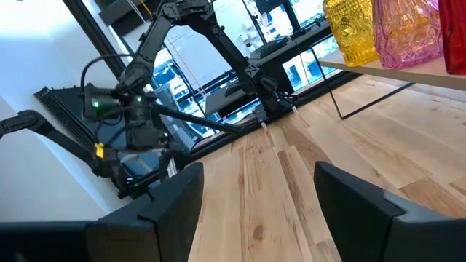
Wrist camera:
Q: Rotating the image by a full turn, which half holds the amber-yellow vase at column 348, row 13, left or right?
A: Right.
Q: If a fog effect that thickens with distance were added to this image, which of the amber-yellow vase at column 348, row 13 or the red vase at column 453, row 32 would stay more clearly visible?
A: The red vase.
Q: To tap the red vase at column 453, row 32 on the edge nearest to the gripper, which edge should the gripper aim for, right or left as seen by the camera?
A: Left.
Q: Is a small leftward camera yaw a good way to centre the red vase at column 453, row 32?
A: No.
